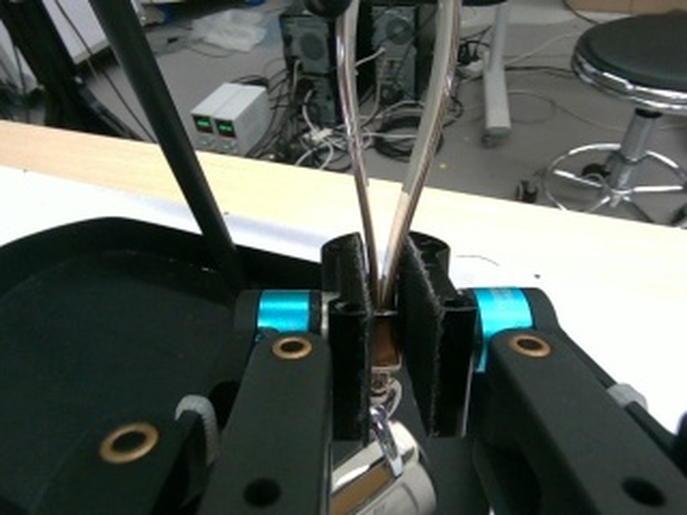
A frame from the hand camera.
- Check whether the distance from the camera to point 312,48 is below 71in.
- Yes.
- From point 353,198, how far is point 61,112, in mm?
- Around 1144mm.
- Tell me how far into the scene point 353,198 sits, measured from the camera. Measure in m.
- It's about 0.336m away.
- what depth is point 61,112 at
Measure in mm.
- 1160mm, roughly.
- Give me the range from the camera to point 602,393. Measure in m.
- It's roughly 0.060m from the lens.
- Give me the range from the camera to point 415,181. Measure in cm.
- The camera is 10.0cm from point 415,181.
